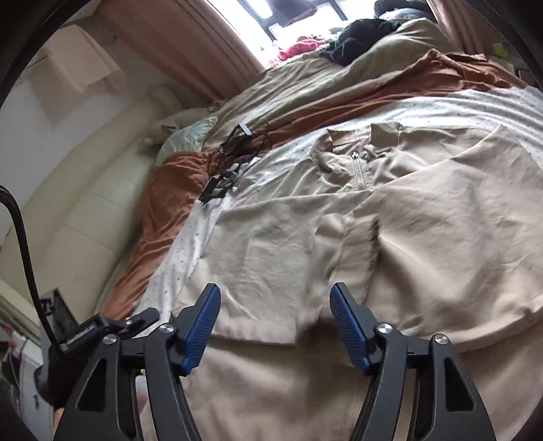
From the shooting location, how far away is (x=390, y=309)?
0.159 metres

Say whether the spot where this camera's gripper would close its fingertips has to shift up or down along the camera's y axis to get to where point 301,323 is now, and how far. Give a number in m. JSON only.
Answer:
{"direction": "down", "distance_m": 0.060}

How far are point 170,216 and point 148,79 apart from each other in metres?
1.376

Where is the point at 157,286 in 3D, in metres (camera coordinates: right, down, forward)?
(-0.293, 0.135, 0.451)

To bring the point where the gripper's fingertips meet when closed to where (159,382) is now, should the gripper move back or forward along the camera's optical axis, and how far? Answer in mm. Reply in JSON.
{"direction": "back", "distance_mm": 84}

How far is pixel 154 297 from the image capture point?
1.410 feet

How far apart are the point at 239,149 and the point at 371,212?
587 millimetres

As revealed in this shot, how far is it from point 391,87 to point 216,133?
0.773 meters

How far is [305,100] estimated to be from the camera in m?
0.601

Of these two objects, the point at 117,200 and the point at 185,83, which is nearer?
the point at 117,200

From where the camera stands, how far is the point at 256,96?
2.999 ft

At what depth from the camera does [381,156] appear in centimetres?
30.6

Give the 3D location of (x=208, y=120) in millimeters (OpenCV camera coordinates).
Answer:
(-320, -538, 859)

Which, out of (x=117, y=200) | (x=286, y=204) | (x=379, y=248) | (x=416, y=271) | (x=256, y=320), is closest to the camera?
(x=416, y=271)

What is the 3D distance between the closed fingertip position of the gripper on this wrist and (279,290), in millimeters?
137

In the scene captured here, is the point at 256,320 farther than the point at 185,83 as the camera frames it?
No

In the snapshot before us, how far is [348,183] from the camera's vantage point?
318 mm

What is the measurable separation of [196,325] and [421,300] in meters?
0.168

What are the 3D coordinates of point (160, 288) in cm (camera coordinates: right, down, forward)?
(-27.9, 13.6, 44.0)

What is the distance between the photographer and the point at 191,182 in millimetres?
744

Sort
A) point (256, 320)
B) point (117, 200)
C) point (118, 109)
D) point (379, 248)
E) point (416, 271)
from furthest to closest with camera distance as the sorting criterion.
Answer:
point (118, 109)
point (117, 200)
point (256, 320)
point (379, 248)
point (416, 271)

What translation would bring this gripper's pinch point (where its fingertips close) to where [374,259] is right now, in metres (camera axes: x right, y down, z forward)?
(0.099, -0.010, 0.063)

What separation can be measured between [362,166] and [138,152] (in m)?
1.229

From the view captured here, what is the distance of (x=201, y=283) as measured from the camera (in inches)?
13.49

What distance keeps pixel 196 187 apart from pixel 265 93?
629 mm

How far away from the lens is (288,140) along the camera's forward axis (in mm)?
579
